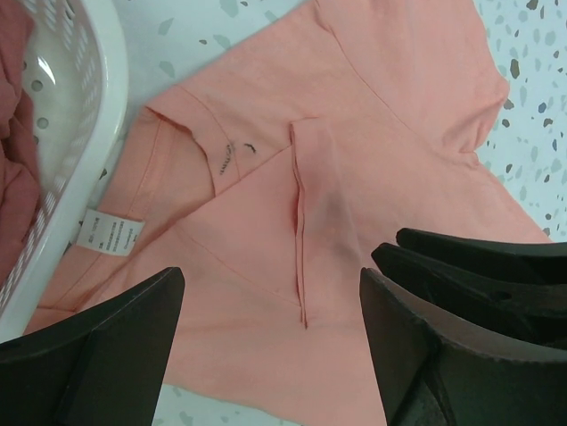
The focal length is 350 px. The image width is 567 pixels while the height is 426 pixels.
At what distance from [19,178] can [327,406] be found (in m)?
0.315

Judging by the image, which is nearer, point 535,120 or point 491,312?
point 491,312

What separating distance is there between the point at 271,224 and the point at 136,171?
0.106 m

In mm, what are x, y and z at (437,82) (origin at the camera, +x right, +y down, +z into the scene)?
(148, -125, 330)

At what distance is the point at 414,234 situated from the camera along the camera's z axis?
226 mm

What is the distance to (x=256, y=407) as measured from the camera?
301mm

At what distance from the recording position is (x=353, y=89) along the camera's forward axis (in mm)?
293

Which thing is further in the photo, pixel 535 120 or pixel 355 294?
pixel 535 120

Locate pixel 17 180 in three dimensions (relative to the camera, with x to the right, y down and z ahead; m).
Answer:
(-0.144, -0.017, 0.188)

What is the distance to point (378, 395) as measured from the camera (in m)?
0.362

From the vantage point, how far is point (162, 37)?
8.95 inches

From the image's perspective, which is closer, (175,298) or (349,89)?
(175,298)

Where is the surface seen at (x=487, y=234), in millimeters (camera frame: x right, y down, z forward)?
(237, 25, 397)

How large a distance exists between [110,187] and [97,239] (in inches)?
1.36

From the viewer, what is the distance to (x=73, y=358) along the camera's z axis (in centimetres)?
7.2

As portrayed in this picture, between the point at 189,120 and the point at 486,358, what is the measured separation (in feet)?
0.731

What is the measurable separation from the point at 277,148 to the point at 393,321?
0.193m

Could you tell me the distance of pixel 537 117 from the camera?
40.5cm

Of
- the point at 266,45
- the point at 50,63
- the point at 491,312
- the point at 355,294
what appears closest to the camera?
the point at 491,312

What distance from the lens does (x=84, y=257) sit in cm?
22.4

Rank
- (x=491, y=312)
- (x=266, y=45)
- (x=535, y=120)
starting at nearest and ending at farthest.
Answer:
(x=491, y=312)
(x=266, y=45)
(x=535, y=120)

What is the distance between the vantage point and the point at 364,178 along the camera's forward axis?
0.311 m

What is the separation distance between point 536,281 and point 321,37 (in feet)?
0.732
